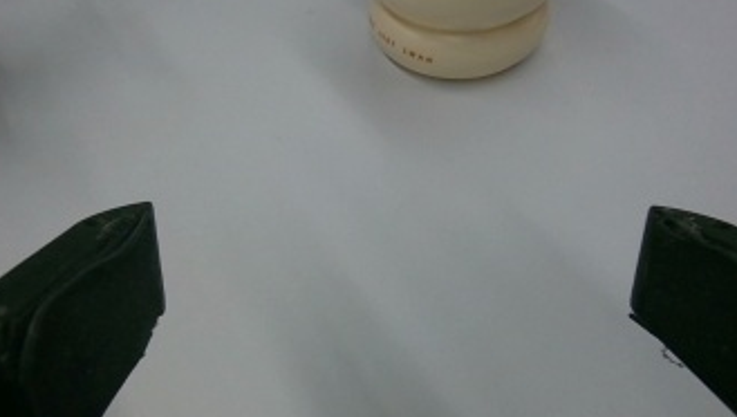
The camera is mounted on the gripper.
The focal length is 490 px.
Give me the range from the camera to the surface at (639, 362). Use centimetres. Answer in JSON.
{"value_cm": 18.7}
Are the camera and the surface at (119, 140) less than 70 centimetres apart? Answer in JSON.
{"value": true}
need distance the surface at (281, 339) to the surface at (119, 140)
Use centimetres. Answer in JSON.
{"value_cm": 15.5}
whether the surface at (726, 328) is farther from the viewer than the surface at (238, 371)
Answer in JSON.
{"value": false}
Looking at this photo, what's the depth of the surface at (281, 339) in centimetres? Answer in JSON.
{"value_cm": 20.1}
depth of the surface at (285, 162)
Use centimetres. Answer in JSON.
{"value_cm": 25.1}
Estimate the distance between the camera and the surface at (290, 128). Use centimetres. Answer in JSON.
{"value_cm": 26.3}
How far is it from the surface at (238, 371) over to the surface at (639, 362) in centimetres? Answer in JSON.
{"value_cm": 15.4}
